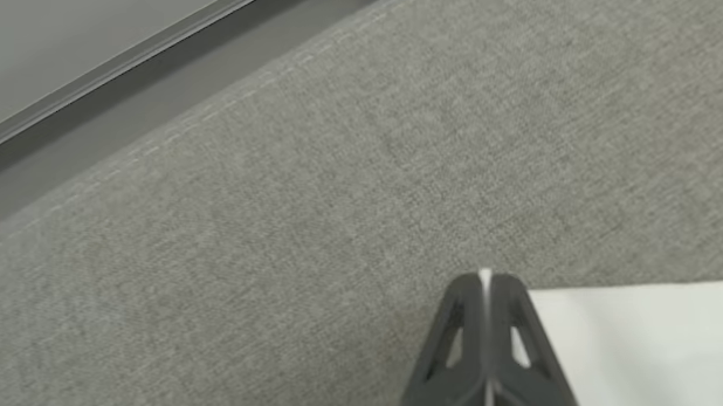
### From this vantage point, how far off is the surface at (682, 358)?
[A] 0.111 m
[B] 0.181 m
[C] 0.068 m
[A] 0.111 m

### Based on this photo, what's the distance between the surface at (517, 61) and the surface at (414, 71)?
0.028 m.

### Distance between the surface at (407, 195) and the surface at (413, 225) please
0.008 m.

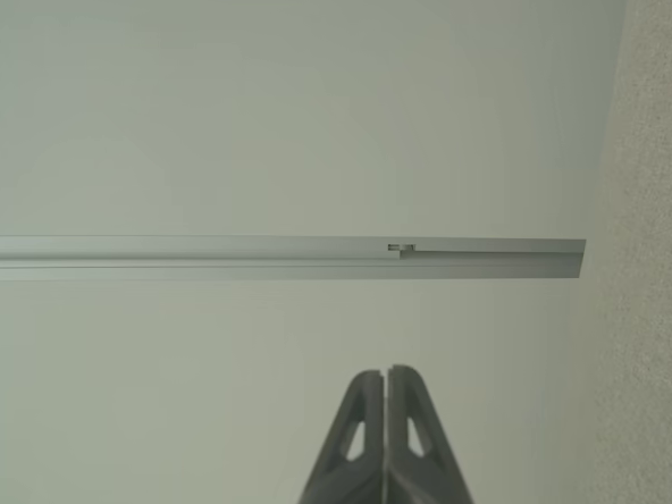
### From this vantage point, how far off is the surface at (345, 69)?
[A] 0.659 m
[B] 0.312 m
[A] 0.659 m

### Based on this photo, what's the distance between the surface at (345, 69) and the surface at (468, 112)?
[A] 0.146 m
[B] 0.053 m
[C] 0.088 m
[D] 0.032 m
[A] 0.146 m

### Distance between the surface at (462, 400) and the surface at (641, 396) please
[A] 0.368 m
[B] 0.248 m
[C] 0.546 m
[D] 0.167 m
[C] 0.546 m

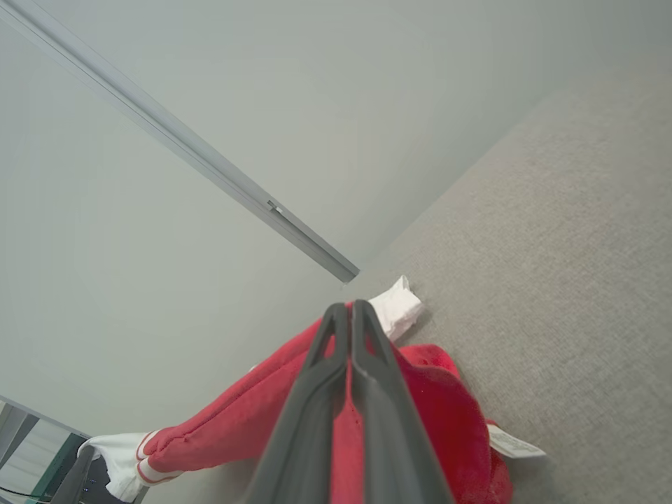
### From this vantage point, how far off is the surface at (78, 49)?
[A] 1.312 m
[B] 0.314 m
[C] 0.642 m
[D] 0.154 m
[C] 0.642 m

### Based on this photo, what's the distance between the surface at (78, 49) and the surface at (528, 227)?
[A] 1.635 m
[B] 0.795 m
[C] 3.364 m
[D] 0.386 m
[B] 0.795 m

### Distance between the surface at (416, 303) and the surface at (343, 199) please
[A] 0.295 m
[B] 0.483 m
[B] 0.483 m

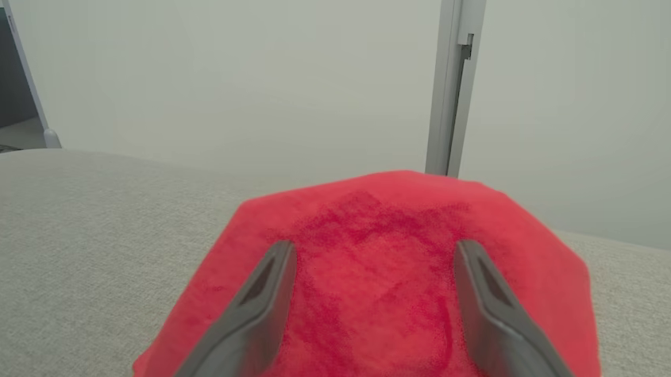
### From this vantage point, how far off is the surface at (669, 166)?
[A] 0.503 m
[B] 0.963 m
[A] 0.503 m

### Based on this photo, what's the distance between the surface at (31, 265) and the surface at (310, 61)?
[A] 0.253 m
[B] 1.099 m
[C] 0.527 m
[C] 0.527 m

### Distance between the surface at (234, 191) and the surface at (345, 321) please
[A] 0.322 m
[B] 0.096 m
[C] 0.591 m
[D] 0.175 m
[A] 0.322 m

